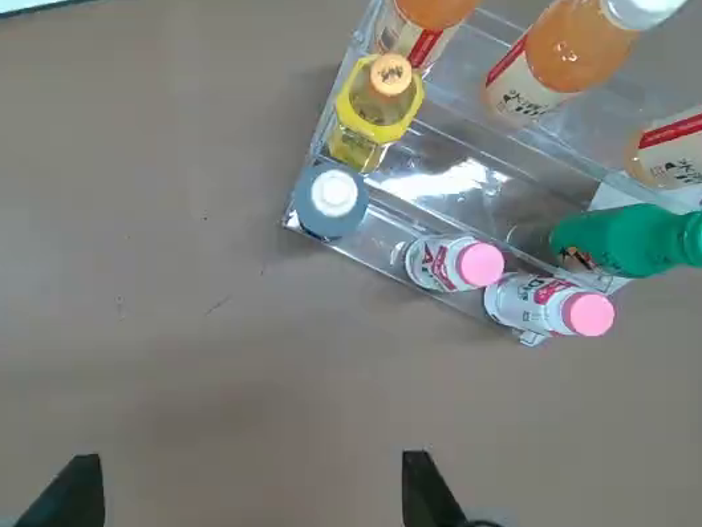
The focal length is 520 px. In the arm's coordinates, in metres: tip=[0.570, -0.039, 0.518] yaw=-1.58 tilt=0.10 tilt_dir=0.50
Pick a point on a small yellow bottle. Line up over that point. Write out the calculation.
Small yellow bottle: at (380, 100)
Going straight down, the gripper lands at: (301, 307)
Offset right in the image ≈ 0.064 m
Offset up in the image ≈ 0.171 m
Image right, in the arm's axes = (cos(yaw), sin(yaw)) = (cos(-1.58), sin(-1.58)) = (-0.009, -1.000)
Image up, in the arm's axes = (-sin(yaw), cos(yaw)) = (1.000, -0.009)
Move = offset right × image right + offset up × image up = 0.064 × (-0.009, -1.000) + 0.171 × (1.000, -0.009) = (0.170, -0.066) m
Target = tip + move = (0.570, -0.039) + (0.170, -0.066) = (0.740, -0.105) m
Distance to move = √(0.170² + (-0.066)²) = 0.182 m
Lined up to begin with (within 0.02 m)? 0.182 ≥ 0.02, so no
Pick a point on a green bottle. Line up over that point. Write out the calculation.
Green bottle: at (638, 240)
Going straight down, the gripper lands at: (301, 307)
Offset right in the image ≈ 0.284 m
Offset up in the image ≈ 0.073 m
Image right, in the arm's axes = (cos(yaw), sin(yaw)) = (cos(-1.58), sin(-1.58)) = (-0.009, -1.000)
Image up, in the arm's axes = (-sin(yaw), cos(yaw)) = (1.000, -0.009)
Move = offset right × image right + offset up × image up = 0.284 × (-0.009, -1.000) + 0.073 × (1.000, -0.009) = (0.070, -0.285) m
Target = tip + move = (0.570, -0.039) + (0.070, -0.285) = (0.640, -0.324) m
Distance to move = √(0.070² + (-0.285)²) = 0.293 m
Lined up to begin with (within 0.02 m)? 0.293 ≥ 0.02, so no
